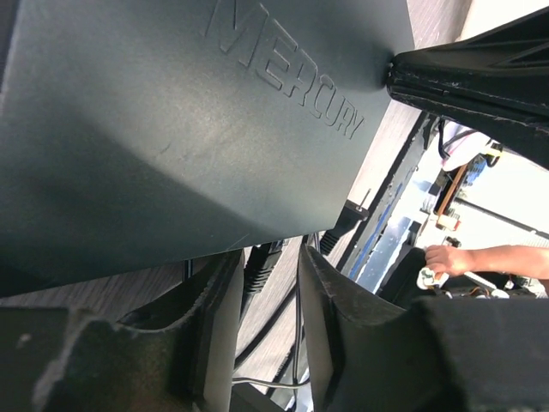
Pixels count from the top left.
**Question:** What's the camera depth reading for point (375, 180)? Reply in plain English.
**Answer:** Around 0.334 meters.

**Question:** Going by depth from the camera, is point (391, 12) the nearer one relative to point (524, 233)?
**Answer:** yes

**Question:** Distance of point (244, 170) from the lens? Reply in plain English.
**Answer:** The depth is 0.086 meters.

**Question:** What's the distance from my viewpoint to point (469, 209)? Reply in plain English.
**Answer:** 3.682 meters.

**Question:** From where this photo was taken, how far away is point (241, 130)? Reply in plain English.
**Answer:** 0.077 meters from the camera.

**Question:** Distance from point (524, 233) to point (241, 130)? Reply in plain English.
**Answer:** Somewhere around 4.367 meters.

**Question:** From this vantage point, how far off is point (532, 154)? Reply in plain English.
**Answer:** About 0.114 meters.

